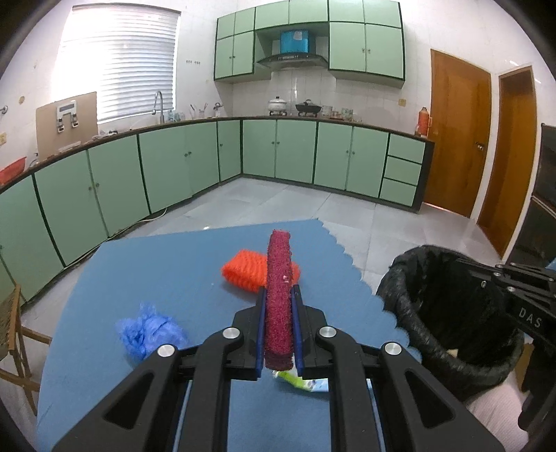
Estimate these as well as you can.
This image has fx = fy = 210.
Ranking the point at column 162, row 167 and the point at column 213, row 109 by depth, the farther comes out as the point at column 213, row 109.
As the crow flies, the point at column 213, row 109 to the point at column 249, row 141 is 75 centimetres.
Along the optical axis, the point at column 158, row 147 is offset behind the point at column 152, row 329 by 119 centimetres.
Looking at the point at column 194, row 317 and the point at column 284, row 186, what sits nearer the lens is the point at column 194, row 317.
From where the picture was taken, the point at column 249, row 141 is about 229 centimetres away.
